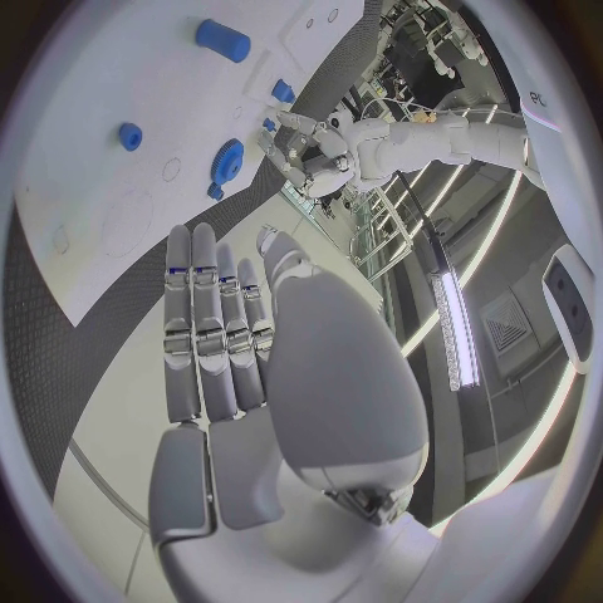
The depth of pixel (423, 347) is 64.2 inches.
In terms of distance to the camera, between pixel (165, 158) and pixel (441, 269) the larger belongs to pixel (441, 269).
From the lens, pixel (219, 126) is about 5.8 inches away.
